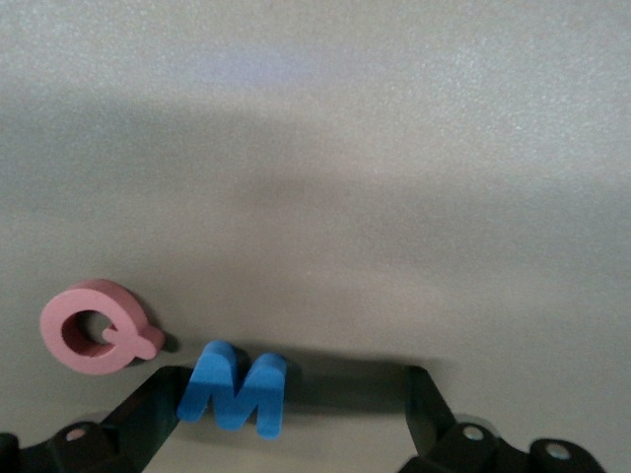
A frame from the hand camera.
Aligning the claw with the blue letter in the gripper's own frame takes 3 centimeters to the left and 2 centimeters up.
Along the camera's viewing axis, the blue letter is 13 centimeters out.
